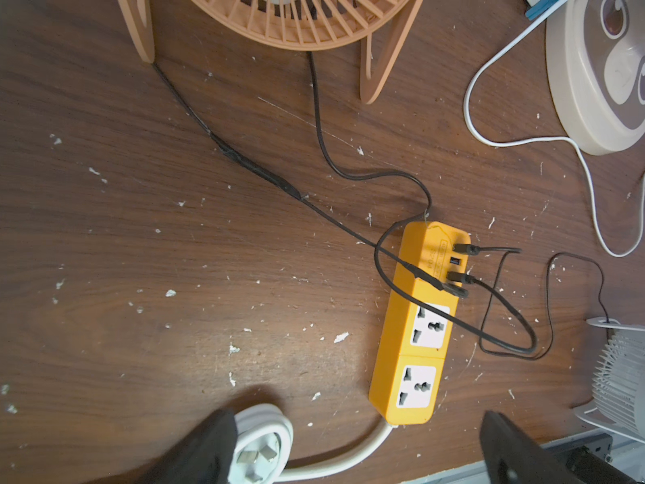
- the orange-yellow power strip at pixel column 416, row 331 sideways distance from gripper: Right: 5.1 centimetres.
- finger alignment to the orange fan at pixel column 287, row 24: Left: 3.7 centimetres, then up: 12.8 centimetres.
- depth reading for the orange-yellow power strip at pixel column 416, row 331: 22.6 centimetres.
- the orange fan at pixel column 287, row 24 depth from viewpoint: 14.8 centimetres.
